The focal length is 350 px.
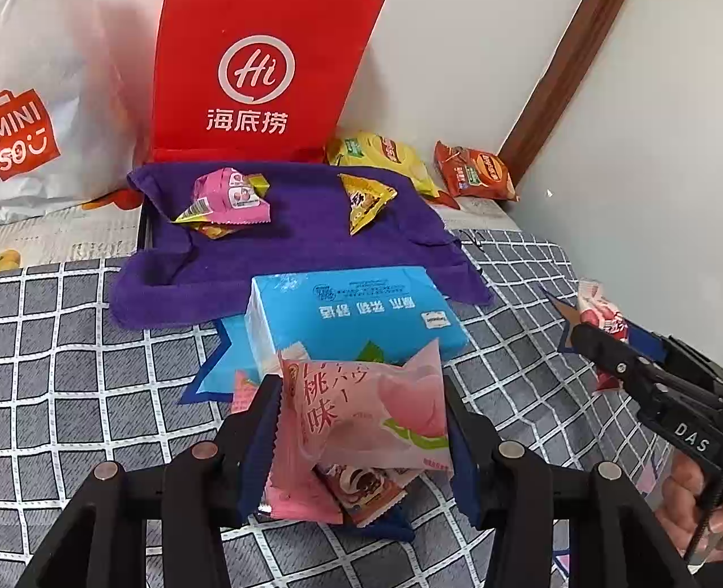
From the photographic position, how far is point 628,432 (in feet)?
1.068

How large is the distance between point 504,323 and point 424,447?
1.073 ft

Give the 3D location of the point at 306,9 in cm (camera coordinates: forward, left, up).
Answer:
(26.4, 5.5, 29.2)

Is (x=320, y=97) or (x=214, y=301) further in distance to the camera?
(x=320, y=97)

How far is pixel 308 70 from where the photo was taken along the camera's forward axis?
1.075 feet

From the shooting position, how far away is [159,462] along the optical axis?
0.179 metres

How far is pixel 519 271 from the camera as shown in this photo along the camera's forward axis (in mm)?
477

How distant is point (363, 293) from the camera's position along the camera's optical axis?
0.854 ft

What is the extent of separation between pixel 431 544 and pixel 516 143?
2.467ft

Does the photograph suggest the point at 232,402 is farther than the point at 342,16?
No

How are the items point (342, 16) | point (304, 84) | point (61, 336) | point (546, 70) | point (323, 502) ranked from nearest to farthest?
1. point (323, 502)
2. point (61, 336)
3. point (342, 16)
4. point (304, 84)
5. point (546, 70)

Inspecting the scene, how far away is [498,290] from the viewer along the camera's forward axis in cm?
41.4

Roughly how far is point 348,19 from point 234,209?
23.9cm

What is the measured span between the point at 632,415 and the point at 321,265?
0.462 meters

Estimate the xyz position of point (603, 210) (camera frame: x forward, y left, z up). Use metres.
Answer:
(0.547, -0.474, 0.163)

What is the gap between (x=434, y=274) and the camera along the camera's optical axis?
13.72 inches

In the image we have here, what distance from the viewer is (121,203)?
1.058 feet

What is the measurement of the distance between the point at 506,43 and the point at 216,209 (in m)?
0.583

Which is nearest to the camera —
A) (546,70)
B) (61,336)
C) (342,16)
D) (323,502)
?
(323,502)

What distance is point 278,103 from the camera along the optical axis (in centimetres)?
35.0

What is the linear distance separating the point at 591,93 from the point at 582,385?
0.577 metres

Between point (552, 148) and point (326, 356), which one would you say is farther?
point (552, 148)

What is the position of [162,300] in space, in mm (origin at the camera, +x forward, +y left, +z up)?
(228, 147, -5)
